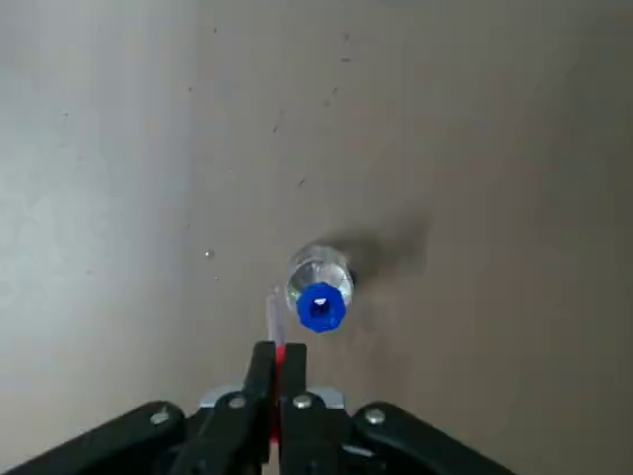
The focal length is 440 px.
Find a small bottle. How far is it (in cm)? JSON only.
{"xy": [319, 291], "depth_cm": 31.8}
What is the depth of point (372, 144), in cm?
40.7
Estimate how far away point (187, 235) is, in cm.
41.8
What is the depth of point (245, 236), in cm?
41.9
